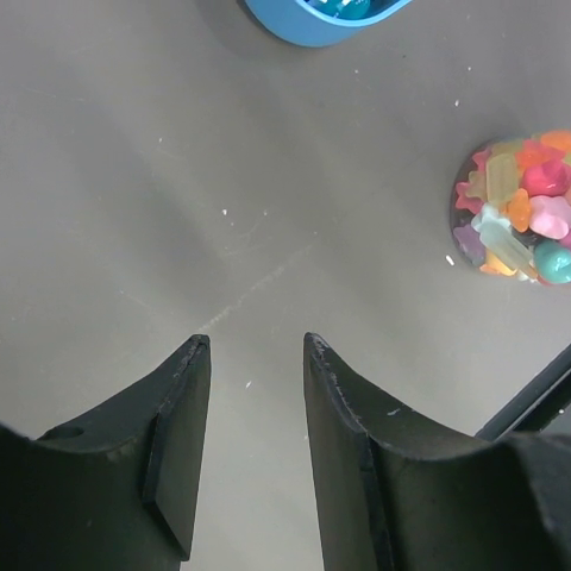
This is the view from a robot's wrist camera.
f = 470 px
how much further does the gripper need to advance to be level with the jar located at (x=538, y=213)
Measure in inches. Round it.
4 inches.
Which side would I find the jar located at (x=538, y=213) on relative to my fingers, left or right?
Right.
